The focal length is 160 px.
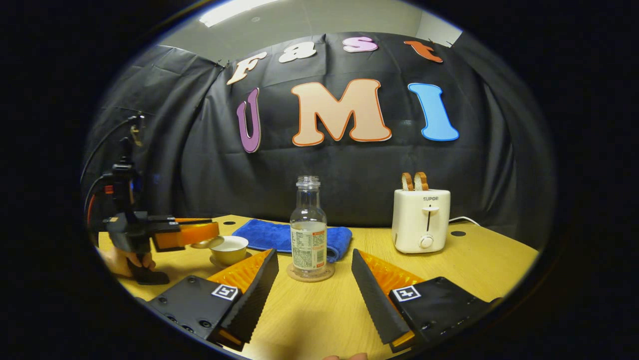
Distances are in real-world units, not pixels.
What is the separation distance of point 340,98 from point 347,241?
0.58m

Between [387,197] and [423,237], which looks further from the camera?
[387,197]

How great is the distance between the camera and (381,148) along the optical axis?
0.52 metres

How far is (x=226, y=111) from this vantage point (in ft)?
2.40

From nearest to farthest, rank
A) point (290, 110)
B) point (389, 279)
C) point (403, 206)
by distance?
point (389, 279) < point (403, 206) < point (290, 110)

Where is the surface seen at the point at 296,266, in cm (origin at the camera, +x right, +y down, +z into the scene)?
(-4.4, 17.1, 25.4)

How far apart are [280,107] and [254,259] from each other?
69.0 centimetres

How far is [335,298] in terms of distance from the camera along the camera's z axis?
0.614 ft

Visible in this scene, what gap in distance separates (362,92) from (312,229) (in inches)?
23.17

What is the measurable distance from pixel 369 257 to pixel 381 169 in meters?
0.46

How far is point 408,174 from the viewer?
388 mm

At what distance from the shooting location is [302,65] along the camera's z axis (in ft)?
1.94

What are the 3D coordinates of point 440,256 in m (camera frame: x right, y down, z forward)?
(0.283, 0.195, 0.257)

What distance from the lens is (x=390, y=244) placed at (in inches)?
15.68

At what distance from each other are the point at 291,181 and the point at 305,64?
68.9cm

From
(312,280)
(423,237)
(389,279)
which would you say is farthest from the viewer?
(423,237)

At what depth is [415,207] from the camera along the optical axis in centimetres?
30.1

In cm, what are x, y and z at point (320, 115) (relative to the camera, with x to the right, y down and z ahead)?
(0.1, -29.9, 55.9)

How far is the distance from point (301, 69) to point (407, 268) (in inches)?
37.55

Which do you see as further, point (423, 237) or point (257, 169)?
point (257, 169)

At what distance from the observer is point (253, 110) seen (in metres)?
0.55

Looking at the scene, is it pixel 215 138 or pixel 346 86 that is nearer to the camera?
pixel 346 86

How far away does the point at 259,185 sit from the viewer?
69.0 centimetres
